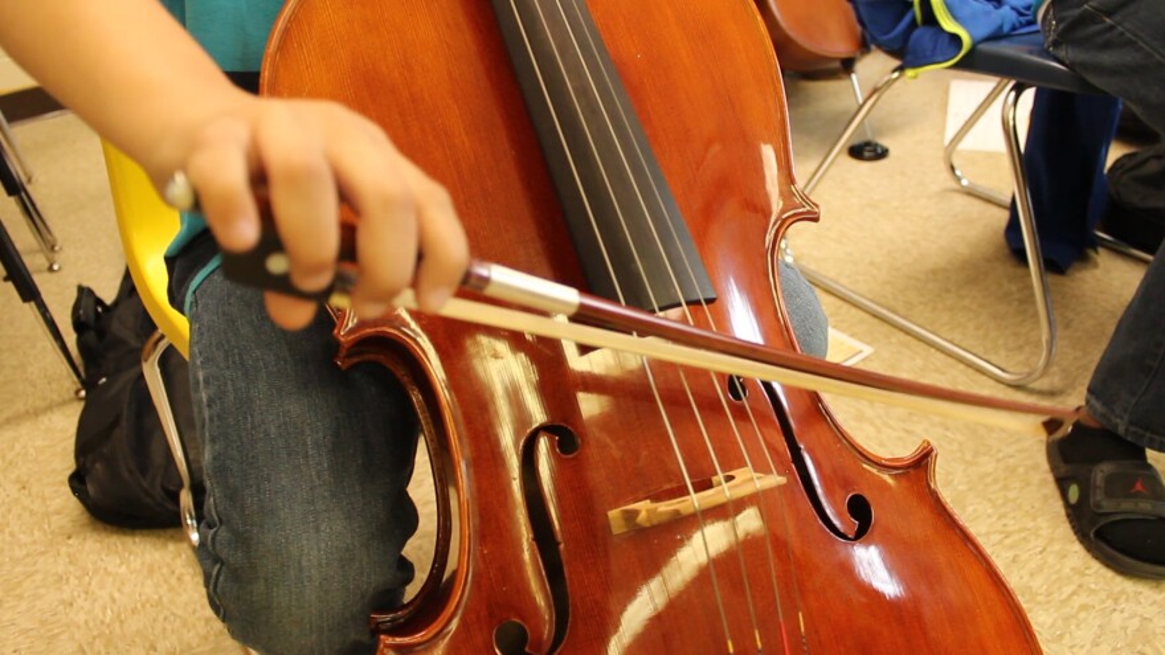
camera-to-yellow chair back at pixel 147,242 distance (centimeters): 98.4
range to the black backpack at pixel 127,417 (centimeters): 126.9
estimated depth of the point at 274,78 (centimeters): 77.1
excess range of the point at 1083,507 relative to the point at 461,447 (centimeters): 46.0
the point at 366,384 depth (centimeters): 81.2
